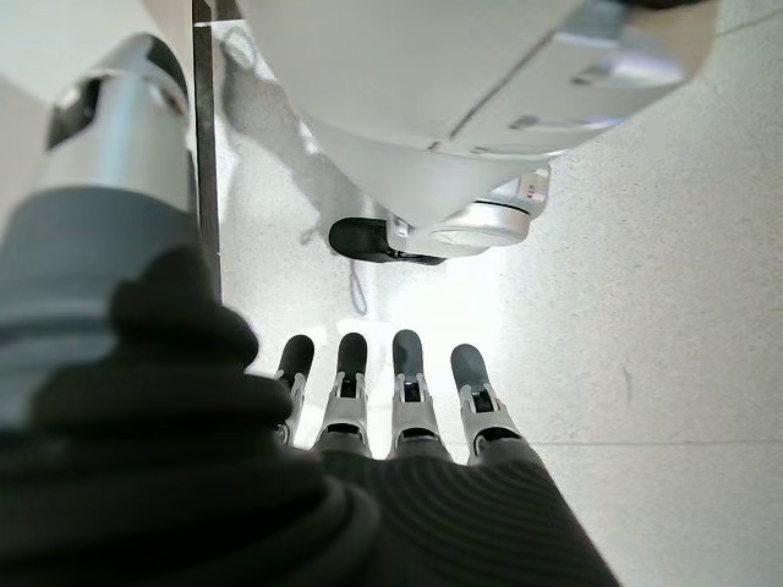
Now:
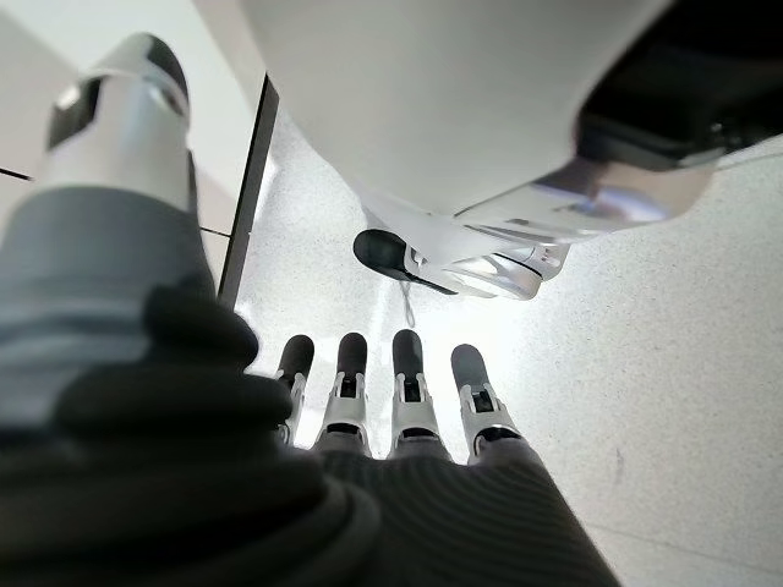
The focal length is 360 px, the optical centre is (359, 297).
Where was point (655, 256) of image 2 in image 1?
[616, 179]
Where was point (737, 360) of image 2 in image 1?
[711, 258]
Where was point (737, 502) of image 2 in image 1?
[741, 387]
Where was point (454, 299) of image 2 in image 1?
[441, 267]
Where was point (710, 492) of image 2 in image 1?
[714, 384]
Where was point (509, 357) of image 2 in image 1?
[505, 309]
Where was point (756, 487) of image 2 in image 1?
[755, 369]
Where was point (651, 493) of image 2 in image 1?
[662, 400]
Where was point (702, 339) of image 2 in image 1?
[676, 246]
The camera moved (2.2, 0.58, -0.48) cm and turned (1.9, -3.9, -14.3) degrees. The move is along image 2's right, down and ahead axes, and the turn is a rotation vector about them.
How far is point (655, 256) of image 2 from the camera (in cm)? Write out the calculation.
Same point in image 1: (616, 179)
Lens distortion: small
Without the rotation = (616, 179) rotated by (-1.9, 3.9, 14.3) degrees = (674, 259)
Parallax in x = 674 - 655 = 19 px
Pixels from centre = 674 - 359 = 315 px
Depth = (focal length · move right - pixels from centre · move ahead) / parallax = (360 · 2.2 - 315 · (-0.48)) / 19 = (792 - (-151.2)) / 19 = 943.2 / 19 = 49.6 cm
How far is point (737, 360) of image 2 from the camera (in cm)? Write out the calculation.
Same point in image 1: (711, 258)
Lens distortion: too large to triangulate
Estimated depth ≈ 48.1 cm
